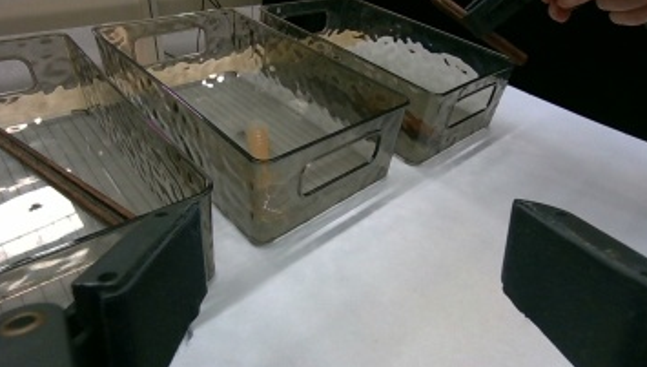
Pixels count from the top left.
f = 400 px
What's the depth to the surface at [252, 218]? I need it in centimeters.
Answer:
26.6
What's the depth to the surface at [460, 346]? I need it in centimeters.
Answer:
23.8
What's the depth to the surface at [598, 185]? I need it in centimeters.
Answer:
39.2
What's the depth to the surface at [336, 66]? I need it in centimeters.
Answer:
36.6
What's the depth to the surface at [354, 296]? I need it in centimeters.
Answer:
25.8
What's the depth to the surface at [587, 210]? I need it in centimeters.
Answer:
35.8
